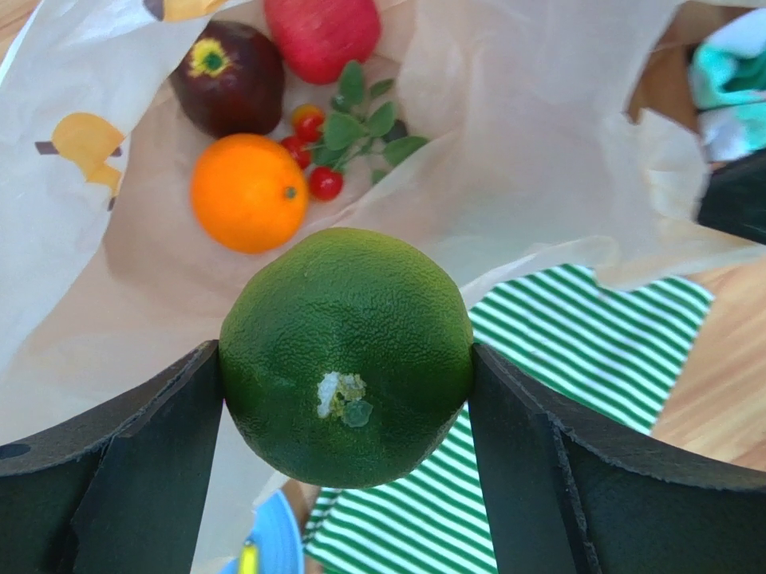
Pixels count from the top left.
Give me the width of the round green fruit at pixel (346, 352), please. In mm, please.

Close to 64 millimeters.

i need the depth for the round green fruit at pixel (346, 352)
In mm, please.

122 millimeters.

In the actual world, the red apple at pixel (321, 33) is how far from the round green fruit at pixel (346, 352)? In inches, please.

Straight line: 10.3 inches.

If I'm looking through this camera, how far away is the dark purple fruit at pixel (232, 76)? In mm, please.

It's 304 millimeters away.

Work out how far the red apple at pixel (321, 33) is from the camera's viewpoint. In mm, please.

Somewhere near 316 millimeters.

